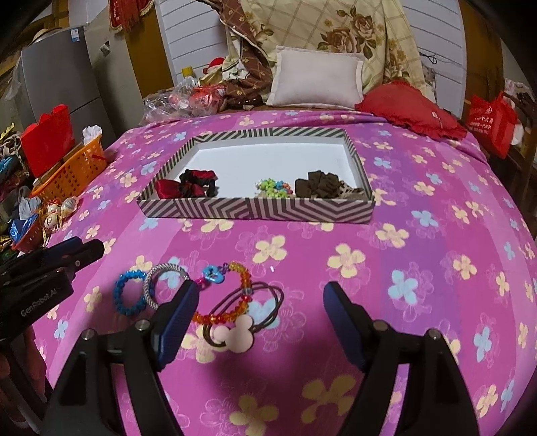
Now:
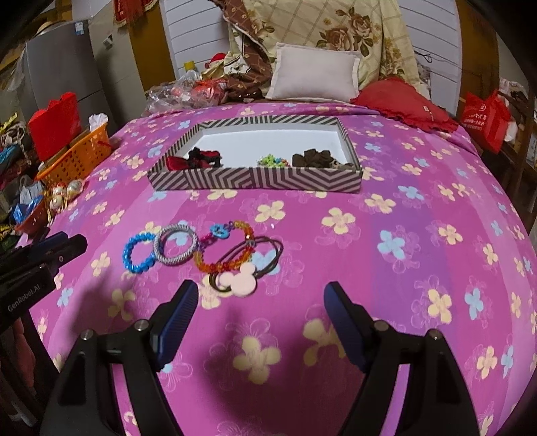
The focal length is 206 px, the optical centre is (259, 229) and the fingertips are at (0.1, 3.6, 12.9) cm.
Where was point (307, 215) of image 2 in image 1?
[311, 254]
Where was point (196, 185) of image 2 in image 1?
[189, 214]
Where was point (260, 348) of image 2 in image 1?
[257, 406]
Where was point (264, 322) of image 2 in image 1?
[261, 380]
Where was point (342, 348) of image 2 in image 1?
[342, 405]
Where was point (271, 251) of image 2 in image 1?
[270, 300]
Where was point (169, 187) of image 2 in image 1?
[160, 214]
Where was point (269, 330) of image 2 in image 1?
[266, 388]
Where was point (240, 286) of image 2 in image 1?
[236, 343]
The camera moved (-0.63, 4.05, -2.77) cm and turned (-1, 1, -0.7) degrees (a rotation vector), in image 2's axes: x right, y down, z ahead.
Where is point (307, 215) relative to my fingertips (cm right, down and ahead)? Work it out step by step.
In image 1: (311, 254)
Lens distortion: small
With the camera's turn undone = (311, 254) rotated by (1, -1, 0.7) degrees = (307, 251)
Parallax in y = 251 - 215 = 36 px
Pixels from centre = 251 - 229 = 22 px
Depth = (focal length * move down - pixels from centre * move ahead) / parallax = (206 * 4.05 - 22 * (-2.77)) / 36 = (834.3 - (-60.94)) / 36 = 895.24 / 36 = 24.9 cm
Right of the camera ≈ 6.0 cm
Down from the camera ≈ -1.8 cm
From the fingertips = (right, down, depth) - fingertips = (6.0, -1.8, 24.9) - (0.1, 3.6, 12.9) = (5.9, -5.4, 12.0) cm
Would closing now pinch that exact spot? no
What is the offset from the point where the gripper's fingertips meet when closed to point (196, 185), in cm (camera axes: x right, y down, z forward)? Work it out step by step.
In image 1: (189, 214)
Lens distortion: too large to triangulate
Depth by eye ≈ 29.6 cm
Right of the camera ≈ -9.4 cm
Down from the camera ≈ -6.6 cm
From the fingertips = (right, down, depth) - fingertips = (-9.4, -6.6, 29.6) - (0.1, 3.6, 12.9) = (-9.5, -10.2, 16.7) cm
Would closing now pinch that exact spot? no
